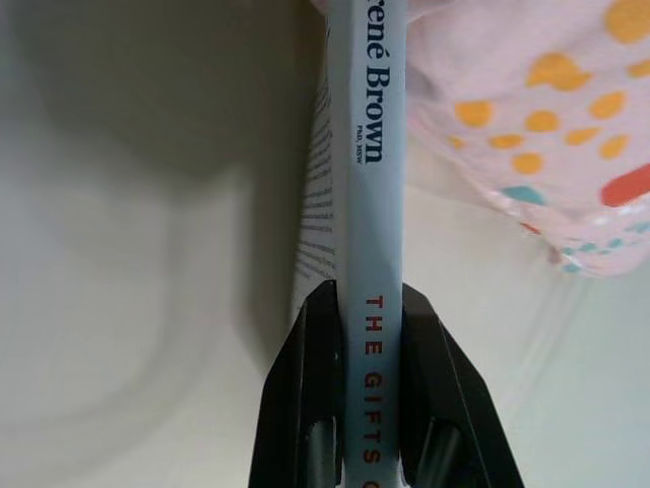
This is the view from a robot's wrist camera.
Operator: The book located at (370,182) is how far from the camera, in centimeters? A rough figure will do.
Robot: approximately 8cm
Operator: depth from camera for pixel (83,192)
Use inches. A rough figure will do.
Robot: approximately 6in
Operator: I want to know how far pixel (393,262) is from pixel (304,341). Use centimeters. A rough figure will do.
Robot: approximately 2cm
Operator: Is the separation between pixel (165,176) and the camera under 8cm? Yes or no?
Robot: no
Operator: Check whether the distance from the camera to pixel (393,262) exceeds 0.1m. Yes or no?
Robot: no
